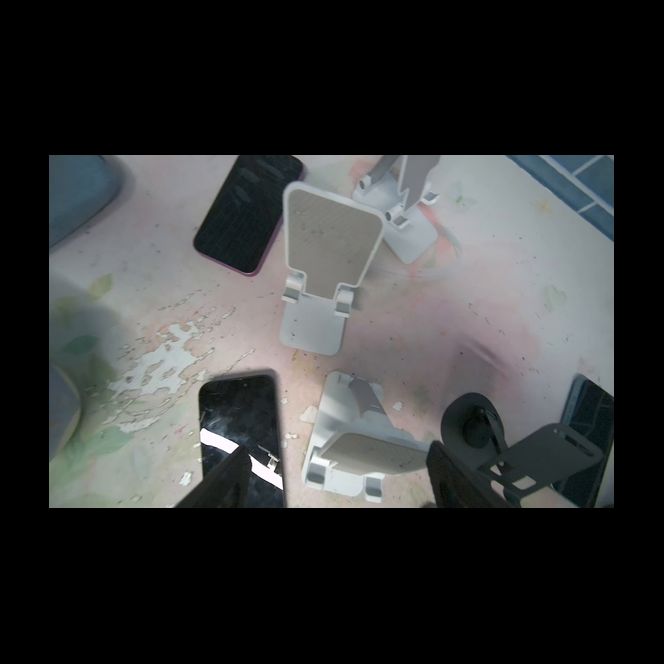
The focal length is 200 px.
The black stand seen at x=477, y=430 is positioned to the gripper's right.
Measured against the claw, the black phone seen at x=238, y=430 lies left.
